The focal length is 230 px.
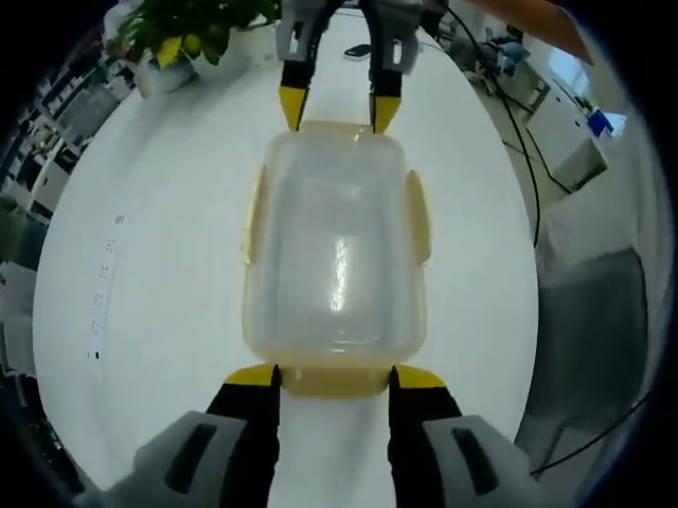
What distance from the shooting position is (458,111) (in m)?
0.285

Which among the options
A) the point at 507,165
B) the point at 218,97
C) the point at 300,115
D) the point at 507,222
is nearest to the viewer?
the point at 300,115

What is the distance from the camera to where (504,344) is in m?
0.181

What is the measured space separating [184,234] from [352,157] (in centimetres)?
19.8

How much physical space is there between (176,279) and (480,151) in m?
0.436

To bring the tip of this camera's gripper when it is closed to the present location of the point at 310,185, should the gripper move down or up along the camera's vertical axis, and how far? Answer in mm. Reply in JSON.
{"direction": "up", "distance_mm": 116}

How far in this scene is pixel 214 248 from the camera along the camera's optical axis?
0.675ft

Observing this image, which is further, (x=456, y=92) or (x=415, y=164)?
(x=456, y=92)

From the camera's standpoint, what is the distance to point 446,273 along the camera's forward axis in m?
0.203

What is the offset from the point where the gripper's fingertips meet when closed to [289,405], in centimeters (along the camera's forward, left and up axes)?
(4.1, 3.9, -7.6)

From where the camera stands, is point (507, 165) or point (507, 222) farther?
point (507, 165)

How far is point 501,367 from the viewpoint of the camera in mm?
174

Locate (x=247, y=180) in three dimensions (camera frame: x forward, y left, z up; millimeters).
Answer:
(229, 102, 93)

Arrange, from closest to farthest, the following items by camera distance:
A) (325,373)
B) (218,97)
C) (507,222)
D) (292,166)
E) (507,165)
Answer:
(325,373) → (292,166) → (507,222) → (507,165) → (218,97)

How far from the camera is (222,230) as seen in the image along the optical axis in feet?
0.694

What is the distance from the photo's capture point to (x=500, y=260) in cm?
20.7

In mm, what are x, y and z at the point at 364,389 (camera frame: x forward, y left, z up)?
(108, -16, -70)

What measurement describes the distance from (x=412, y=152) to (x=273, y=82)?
290mm

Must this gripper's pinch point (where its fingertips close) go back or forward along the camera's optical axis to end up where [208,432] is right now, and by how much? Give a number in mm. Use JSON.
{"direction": "back", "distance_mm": 79}

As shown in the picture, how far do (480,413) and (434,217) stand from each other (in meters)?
0.223

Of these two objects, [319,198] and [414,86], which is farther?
[414,86]

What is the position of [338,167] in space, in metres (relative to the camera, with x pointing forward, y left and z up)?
(0.186, -0.002, 0.084)

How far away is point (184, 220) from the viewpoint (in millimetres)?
215

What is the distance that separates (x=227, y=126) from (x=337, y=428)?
40.1 centimetres

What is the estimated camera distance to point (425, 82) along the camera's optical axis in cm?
31.2

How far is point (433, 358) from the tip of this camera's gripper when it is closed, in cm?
11.4

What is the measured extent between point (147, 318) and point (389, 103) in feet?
1.049
